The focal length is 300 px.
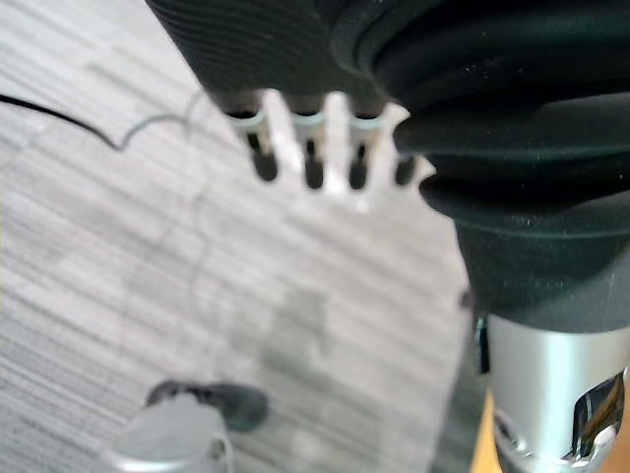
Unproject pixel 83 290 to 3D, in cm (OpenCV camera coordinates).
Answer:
(-39.7, 7.2, 48.8)

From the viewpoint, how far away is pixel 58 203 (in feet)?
1.697

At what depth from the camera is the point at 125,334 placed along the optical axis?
48.6 cm

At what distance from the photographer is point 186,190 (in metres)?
0.592

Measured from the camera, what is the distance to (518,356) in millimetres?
77

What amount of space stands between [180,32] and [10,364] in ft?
1.971

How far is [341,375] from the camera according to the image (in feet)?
1.857

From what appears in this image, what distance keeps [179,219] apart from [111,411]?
1.077 ft

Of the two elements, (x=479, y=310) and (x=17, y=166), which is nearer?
(x=479, y=310)

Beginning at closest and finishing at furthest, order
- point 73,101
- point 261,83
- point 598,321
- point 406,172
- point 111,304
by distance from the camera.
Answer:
1. point 598,321
2. point 261,83
3. point 406,172
4. point 111,304
5. point 73,101

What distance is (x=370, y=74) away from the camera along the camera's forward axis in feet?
0.234

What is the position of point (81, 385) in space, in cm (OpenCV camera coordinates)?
(-37.0, 21.1, 44.9)

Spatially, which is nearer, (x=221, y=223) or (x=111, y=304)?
(x=111, y=304)

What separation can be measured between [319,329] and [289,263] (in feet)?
0.471

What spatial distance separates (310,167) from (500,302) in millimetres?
148

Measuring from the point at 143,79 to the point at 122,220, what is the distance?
1.084 feet

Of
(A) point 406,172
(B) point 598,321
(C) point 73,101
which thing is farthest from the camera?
(C) point 73,101

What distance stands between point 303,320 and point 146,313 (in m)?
0.274

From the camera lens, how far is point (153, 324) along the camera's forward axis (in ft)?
1.647

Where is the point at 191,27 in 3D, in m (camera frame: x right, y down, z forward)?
(-0.033, -0.054, 0.074)

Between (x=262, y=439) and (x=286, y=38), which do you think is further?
(x=262, y=439)

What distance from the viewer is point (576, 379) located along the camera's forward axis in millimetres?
71

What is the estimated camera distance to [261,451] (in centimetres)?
49.1
